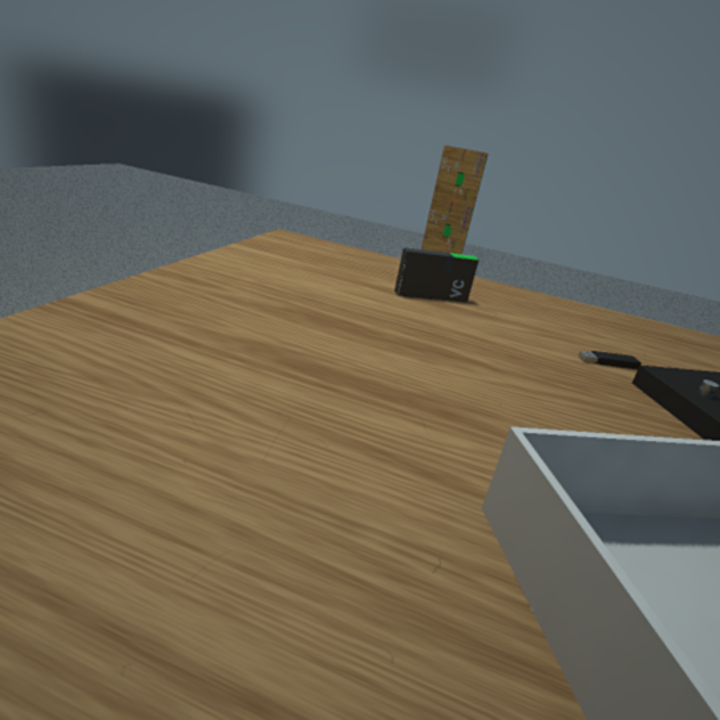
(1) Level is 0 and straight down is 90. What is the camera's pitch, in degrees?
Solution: 26°.
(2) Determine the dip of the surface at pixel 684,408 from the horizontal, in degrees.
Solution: 89°.
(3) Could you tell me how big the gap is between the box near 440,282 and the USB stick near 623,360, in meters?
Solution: 0.134 m.
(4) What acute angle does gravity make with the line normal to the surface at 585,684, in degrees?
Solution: 90°.
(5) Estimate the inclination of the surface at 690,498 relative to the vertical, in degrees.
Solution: 0°.
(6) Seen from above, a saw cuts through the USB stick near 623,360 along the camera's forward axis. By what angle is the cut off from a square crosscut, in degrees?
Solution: 4°.
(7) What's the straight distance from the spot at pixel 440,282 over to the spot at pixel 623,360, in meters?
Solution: 0.189 m.
